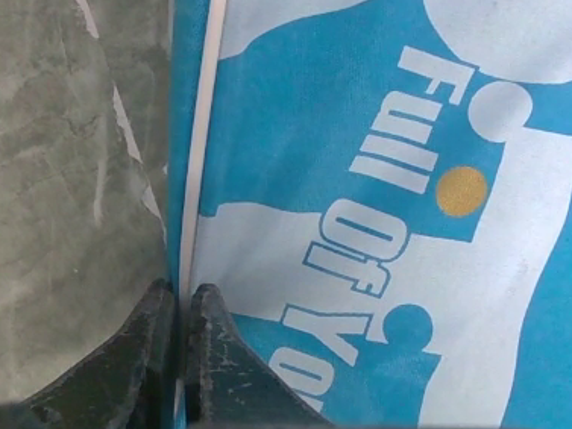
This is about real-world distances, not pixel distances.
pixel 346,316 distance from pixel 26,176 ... 3.1 inches
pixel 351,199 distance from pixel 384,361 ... 1.6 inches
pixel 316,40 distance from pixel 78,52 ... 1.9 inches
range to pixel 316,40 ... 5.3 inches
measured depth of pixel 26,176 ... 5.3 inches
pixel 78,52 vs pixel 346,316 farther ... Pixel 346,316
